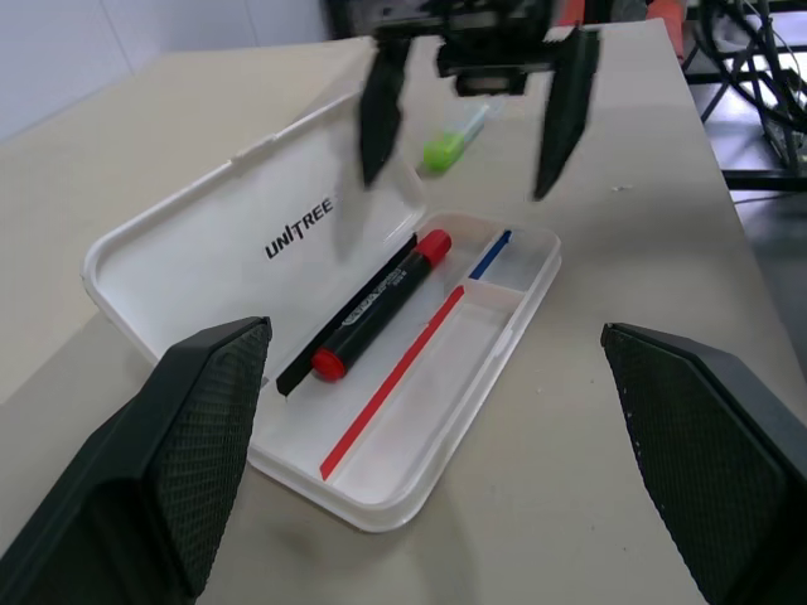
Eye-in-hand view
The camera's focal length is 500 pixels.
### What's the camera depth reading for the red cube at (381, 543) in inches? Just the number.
no red cube visible

### Give a pixel on the pencil case, and its distance along the optical axis in inches.
(377, 429), 8.6 inches

### Give a pixel on the red marker, and its distance along the optical axis in inches.
(377, 308), 10.2 inches

